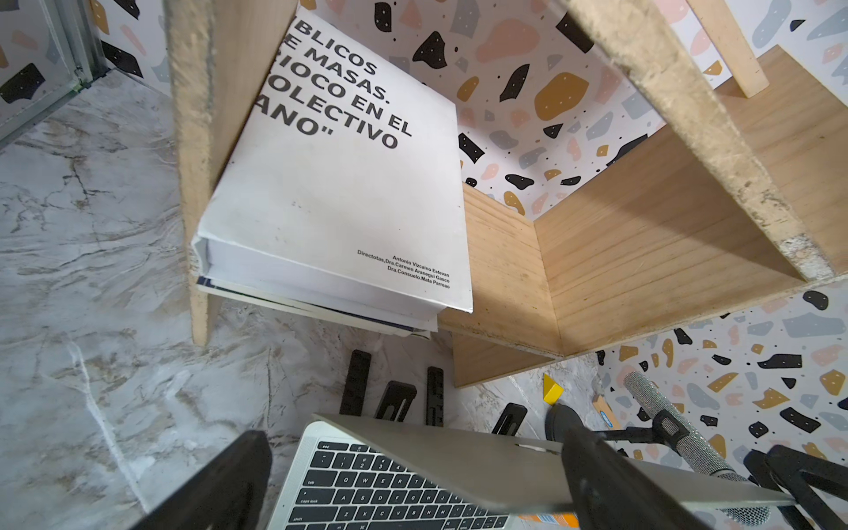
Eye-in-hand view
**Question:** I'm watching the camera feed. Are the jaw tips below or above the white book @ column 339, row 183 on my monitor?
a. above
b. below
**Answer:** b

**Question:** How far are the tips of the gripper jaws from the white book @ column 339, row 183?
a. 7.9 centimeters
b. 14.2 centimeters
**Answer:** b

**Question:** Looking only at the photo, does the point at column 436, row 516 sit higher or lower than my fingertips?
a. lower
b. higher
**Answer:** a

